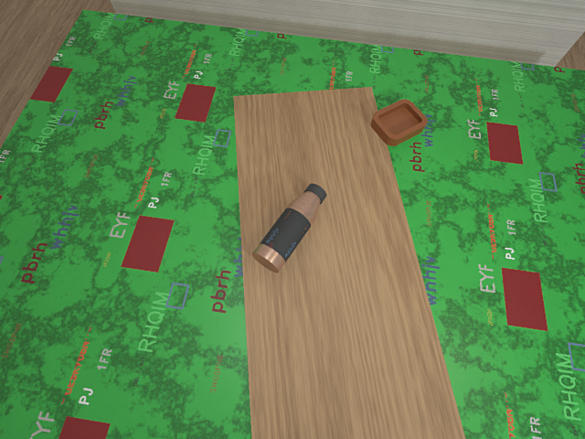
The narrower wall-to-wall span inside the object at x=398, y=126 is 4.5 cm.
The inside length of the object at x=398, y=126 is 6.1 cm.
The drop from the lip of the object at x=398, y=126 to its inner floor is 1.0 cm.
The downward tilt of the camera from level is 65°.
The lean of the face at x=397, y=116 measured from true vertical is 89°.
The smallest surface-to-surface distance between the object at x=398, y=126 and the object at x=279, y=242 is 14.8 cm.
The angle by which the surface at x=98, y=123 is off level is 0°.
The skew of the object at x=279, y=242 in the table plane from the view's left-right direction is 57°.
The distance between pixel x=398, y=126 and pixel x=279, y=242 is 28.9 cm.
